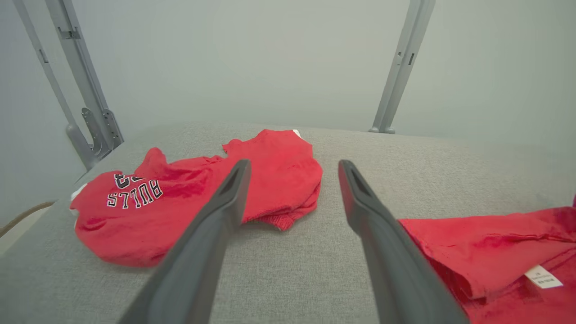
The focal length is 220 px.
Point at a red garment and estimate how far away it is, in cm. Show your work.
Pixel: (138, 207)
Endpoints: (75, 228), (317, 162)
Span in the image = √((317 − 75)² + (228 − 162)²) = 251 px
Actual span ≈ 28.5 cm
Distance = focal length × actual span ÷ span in the image = 220 × 28.5 ÷ 251 = 25.0 cm
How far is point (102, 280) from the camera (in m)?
0.207
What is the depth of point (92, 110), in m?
0.783
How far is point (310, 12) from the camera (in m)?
0.623
